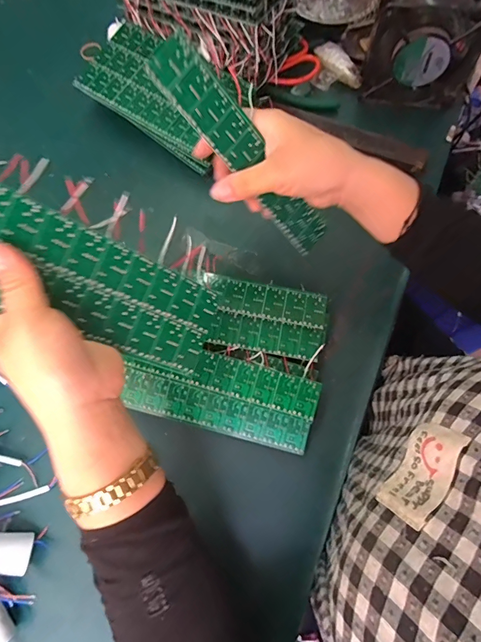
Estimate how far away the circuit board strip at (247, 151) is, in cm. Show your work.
Edge pixels: (157, 47), (321, 237)
True size ≈ 20.8 cm
Size in pixels = √((321 - 157)² + (237 - 47)²) = 251 px
Focal length ≈ 390 px
Depth = focal length × true size / size in pixels = 390 × 20.8 / 251 = 32.3 cm
